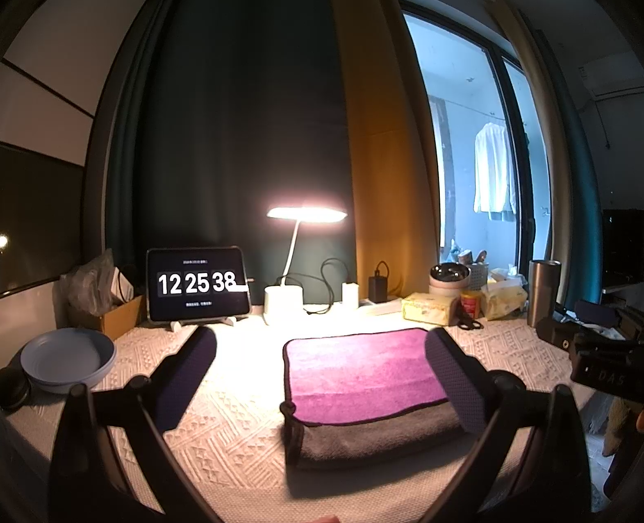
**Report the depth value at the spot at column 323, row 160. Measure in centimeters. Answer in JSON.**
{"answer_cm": 62.1}

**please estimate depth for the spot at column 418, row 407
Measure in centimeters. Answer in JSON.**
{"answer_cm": 25.0}

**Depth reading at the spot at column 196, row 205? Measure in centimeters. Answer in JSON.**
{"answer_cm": 58.4}

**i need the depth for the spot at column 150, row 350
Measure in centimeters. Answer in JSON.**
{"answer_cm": 36.2}

